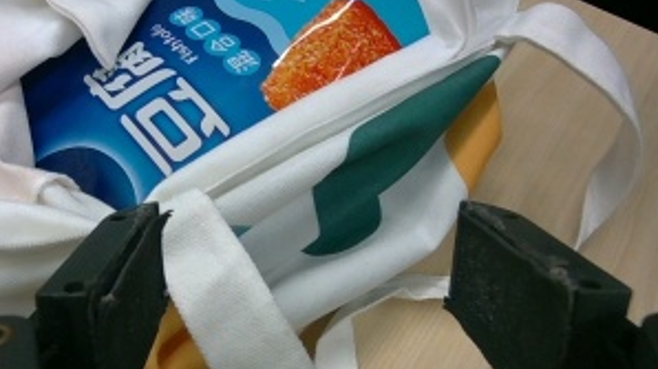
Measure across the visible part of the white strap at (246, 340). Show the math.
True size ≈ 2.2 cm
Edge pixels: (208, 363), (283, 320)
Size in pixels = √((283 - 208)² + (363 - 320)²) = 86 px
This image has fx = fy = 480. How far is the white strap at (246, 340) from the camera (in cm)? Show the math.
Depth = focal length · true size / size in pixels = 480 · 2.2 / 86 = 12.3 cm
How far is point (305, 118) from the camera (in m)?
0.20
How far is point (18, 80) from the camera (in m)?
0.21
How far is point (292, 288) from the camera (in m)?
0.18
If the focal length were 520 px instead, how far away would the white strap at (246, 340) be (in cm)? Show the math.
Depth = focal length · true size / size in pixels = 520 · 2.2 / 86 = 13.3 cm
